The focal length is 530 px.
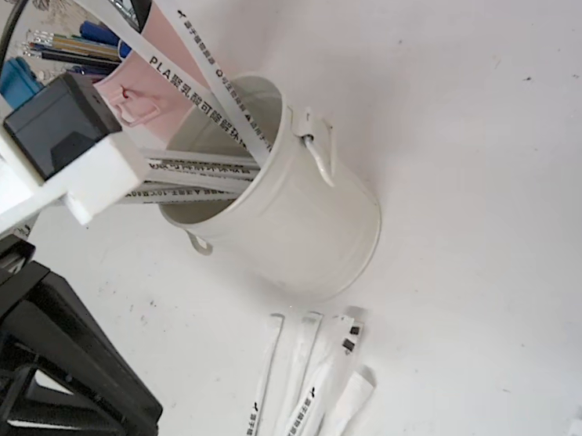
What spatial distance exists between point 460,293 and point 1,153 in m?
0.24

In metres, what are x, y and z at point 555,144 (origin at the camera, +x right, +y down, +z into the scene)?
(0.149, -0.038, 0.311)

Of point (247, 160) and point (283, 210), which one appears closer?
point (283, 210)

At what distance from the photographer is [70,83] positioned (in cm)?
18.2

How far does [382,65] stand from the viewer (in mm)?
417

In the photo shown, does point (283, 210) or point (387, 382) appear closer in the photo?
point (283, 210)

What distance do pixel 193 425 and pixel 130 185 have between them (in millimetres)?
240

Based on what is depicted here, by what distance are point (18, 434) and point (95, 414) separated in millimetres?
31

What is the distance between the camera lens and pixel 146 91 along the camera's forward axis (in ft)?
1.45

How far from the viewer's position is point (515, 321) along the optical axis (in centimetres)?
28.1

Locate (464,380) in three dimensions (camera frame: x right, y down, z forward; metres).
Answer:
(0.093, 0.082, 0.282)

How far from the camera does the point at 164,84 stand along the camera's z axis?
0.45m

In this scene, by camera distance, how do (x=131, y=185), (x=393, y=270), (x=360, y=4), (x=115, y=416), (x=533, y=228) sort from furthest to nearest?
(x=360, y=4) → (x=393, y=270) → (x=533, y=228) → (x=115, y=416) → (x=131, y=185)

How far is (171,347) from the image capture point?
1.382 feet

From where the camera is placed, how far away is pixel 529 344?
0.27 metres

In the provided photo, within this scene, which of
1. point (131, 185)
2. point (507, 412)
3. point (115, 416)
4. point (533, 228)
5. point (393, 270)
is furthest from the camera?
point (393, 270)

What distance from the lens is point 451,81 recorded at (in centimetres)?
37.3

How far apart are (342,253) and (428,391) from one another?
0.297ft

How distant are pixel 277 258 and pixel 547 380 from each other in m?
0.15

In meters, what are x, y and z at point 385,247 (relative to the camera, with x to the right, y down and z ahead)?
(0.061, 0.019, 0.347)

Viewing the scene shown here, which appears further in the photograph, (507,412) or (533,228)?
(533,228)

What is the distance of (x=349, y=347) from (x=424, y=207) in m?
0.10

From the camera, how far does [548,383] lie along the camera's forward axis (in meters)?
0.26
